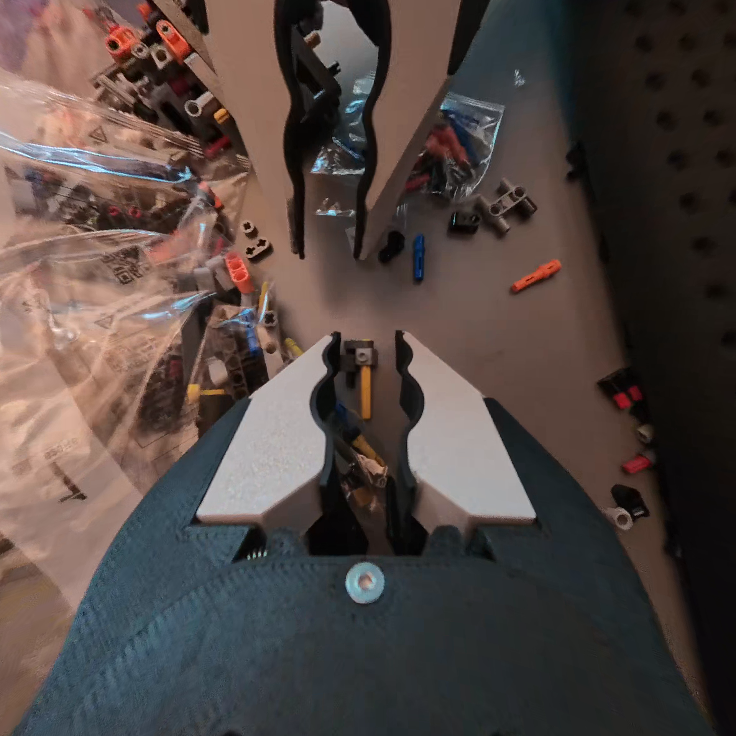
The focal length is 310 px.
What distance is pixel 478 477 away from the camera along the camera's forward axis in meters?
0.07

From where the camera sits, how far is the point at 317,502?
7.2 cm

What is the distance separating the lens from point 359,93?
174 mm

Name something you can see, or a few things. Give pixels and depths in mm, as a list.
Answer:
- orange pin [535,275]: 157 mm
- blue pin [418,257]: 161 mm
- dark perforated mat [677,159]: 143 mm

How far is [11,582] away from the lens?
149mm

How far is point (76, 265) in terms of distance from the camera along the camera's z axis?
0.460 ft

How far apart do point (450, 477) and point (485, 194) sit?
0.536 ft

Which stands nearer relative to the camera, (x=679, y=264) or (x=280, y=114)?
(x=280, y=114)

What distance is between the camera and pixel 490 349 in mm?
159

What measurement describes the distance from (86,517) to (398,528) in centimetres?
13.4

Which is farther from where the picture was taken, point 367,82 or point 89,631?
point 367,82

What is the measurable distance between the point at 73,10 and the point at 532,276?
29.1 cm

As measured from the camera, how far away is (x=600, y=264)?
162 mm

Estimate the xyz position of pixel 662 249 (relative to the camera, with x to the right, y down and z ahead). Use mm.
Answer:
(133, -53, 139)

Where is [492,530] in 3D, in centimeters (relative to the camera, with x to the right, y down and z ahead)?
(2.4, 3.2, 6.0)

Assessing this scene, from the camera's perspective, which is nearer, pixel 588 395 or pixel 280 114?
pixel 280 114

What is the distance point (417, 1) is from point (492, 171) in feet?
0.35

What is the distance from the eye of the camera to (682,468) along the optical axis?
5.22 inches
